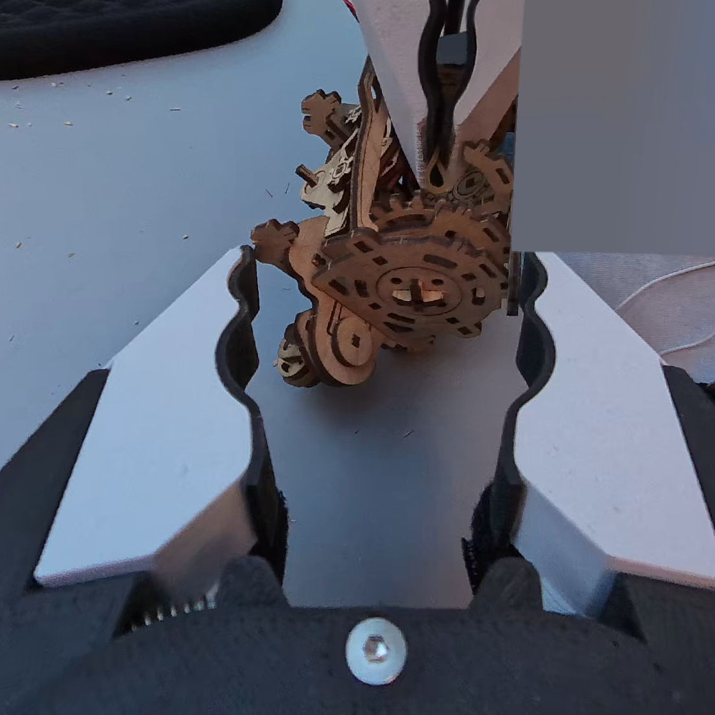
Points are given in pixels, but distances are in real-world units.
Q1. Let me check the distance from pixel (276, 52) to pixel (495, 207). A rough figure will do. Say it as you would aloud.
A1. nineteen centimetres

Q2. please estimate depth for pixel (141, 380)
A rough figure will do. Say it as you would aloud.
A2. nine centimetres

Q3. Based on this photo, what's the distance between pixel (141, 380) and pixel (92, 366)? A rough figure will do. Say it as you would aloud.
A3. eleven centimetres

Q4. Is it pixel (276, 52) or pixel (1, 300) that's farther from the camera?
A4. pixel (276, 52)

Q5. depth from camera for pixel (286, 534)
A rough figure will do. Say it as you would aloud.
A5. seventeen centimetres

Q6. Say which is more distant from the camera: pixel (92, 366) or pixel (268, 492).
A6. pixel (92, 366)

